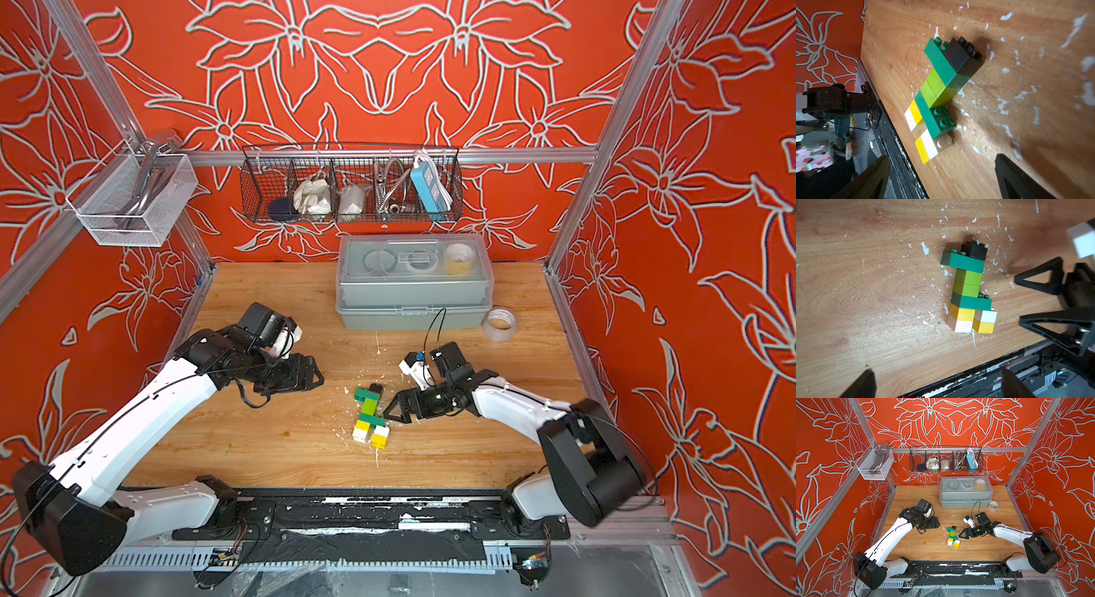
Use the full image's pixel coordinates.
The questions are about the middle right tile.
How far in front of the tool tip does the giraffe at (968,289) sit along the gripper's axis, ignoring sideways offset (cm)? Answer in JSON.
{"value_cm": 17.4}
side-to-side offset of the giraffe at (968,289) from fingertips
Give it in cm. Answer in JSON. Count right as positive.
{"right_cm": 5.3}
